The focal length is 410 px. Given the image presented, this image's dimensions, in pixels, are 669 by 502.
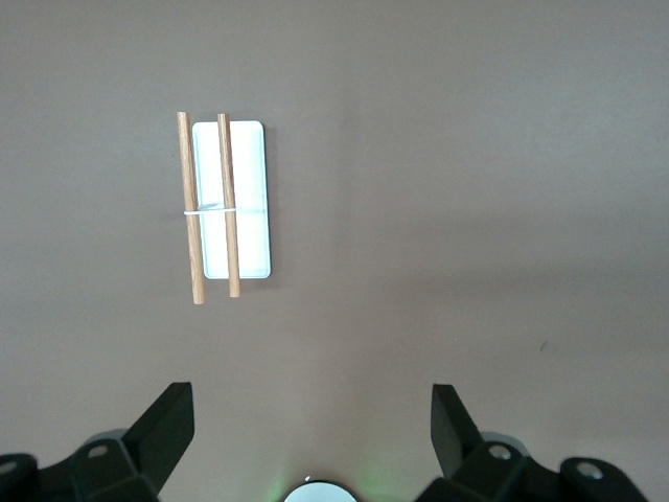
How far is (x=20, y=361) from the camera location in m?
0.694

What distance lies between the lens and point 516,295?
2.148ft

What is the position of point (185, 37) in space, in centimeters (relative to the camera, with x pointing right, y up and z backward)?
(-22.3, 32.0, -58.9)

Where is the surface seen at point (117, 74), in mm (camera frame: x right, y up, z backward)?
(-330, 271, -601)

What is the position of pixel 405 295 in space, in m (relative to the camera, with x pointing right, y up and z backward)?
(0.109, -0.065, -0.658)

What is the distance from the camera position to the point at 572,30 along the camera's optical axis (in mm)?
577

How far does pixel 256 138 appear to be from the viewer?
0.609 meters

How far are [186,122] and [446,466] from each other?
46.9 centimetres

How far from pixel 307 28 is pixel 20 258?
58.8cm

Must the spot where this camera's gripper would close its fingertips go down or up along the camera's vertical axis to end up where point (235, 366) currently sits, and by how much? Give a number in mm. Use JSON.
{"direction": "down", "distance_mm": 127}

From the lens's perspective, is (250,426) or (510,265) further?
(250,426)

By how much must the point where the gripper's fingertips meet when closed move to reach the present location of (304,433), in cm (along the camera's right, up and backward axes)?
(-4.8, -25.1, -54.6)

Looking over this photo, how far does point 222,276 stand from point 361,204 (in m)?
0.251

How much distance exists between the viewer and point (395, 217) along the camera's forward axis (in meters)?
0.634

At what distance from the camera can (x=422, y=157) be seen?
61.6cm

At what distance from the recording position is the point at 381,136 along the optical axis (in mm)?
611

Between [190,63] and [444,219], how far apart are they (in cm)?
44.9

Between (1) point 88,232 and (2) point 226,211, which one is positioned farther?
(1) point 88,232

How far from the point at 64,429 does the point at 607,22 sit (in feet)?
3.594

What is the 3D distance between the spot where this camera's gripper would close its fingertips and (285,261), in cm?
49.5

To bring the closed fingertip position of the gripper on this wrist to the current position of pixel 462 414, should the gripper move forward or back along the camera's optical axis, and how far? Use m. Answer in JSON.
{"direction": "back", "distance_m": 0.038}

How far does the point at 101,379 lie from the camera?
2.291 ft

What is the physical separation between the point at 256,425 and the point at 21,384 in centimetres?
41.7

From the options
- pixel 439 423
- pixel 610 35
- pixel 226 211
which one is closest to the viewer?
pixel 439 423

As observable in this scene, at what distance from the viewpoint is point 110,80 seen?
60.3 cm

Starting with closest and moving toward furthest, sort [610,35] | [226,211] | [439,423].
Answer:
[439,423] → [226,211] → [610,35]

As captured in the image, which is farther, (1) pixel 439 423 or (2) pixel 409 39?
(2) pixel 409 39
